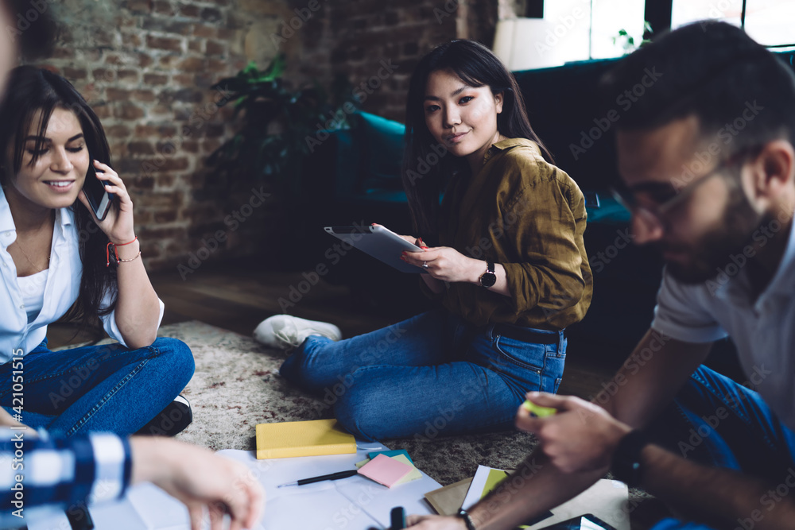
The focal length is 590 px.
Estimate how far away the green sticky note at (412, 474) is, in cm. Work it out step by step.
Edges: (401, 453), (401, 485)
Actual size across the view ≈ 6.1 cm
Size in pixels = 485 - 453 = 32 px
Depth = focal length · actual size / size in pixels = 590 · 6.1 / 32 = 112.5 cm
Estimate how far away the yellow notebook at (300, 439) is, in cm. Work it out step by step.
Edges: (256, 442), (353, 435)
Actual size across the view ≈ 21.5 cm
Size in pixels = √((353 - 256)² + (442 - 435)²) = 97 px
Depth = focal length · actual size / size in pixels = 590 · 21.5 / 97 = 130.8 cm
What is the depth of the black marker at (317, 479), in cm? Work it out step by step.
Edges: (278, 486), (357, 472)
Actual size across the view ≈ 15.7 cm
Size in pixels = √((357 - 278)² + (486 - 472)²) = 80 px
Depth = focal length · actual size / size in pixels = 590 · 15.7 / 80 = 115.8 cm
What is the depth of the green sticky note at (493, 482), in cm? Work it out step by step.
Edges: (481, 497), (508, 473)
Actual size across the view ≈ 6.9 cm
Size in pixels = √((508 - 481)² + (497 - 473)²) = 36 px
Depth = focal length · actual size / size in pixels = 590 · 6.9 / 36 = 113.1 cm
